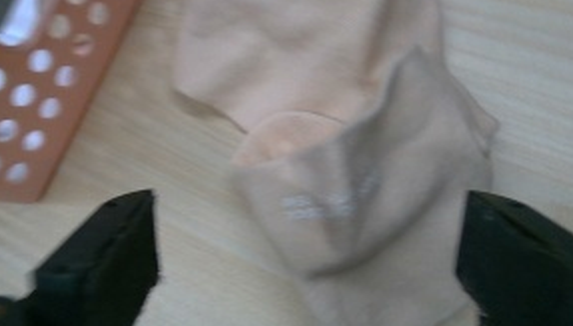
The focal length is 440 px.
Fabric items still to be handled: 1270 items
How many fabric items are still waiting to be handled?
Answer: 1270 items
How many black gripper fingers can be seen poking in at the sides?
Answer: Two
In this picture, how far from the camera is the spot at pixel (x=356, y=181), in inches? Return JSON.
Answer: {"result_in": 6.1}
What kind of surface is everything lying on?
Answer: Everything is lying on a light wood-grain surface.
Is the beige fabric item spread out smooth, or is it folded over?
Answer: Folded over
